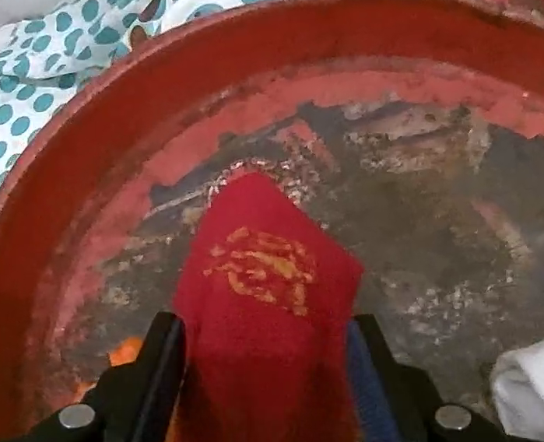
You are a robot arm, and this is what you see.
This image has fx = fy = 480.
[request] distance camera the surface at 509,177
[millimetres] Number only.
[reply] 188
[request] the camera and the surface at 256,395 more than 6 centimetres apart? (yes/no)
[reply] yes
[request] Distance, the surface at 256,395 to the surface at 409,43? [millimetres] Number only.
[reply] 174
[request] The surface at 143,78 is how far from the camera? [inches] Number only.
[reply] 7.6
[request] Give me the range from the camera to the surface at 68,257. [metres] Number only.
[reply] 0.193
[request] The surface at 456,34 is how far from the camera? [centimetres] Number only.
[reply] 19.9
